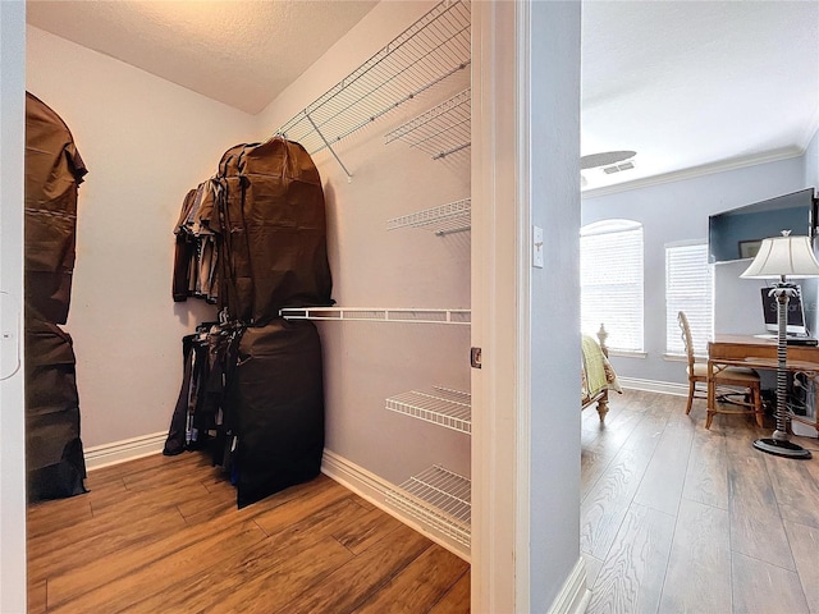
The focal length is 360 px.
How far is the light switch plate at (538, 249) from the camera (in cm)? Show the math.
Edges: (537, 226), (537, 268)
Actual size ≈ 10.6 cm
Size in the image = 268 − 226 = 42 px
Distance = focal length × actual size ÷ size in the image = 360 × 10.6 ÷ 42 = 90.9 cm
